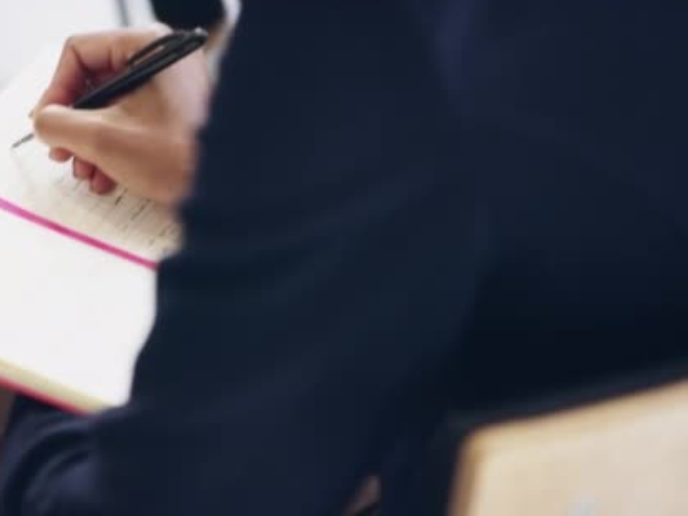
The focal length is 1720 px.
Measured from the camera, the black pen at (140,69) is 97 cm away.
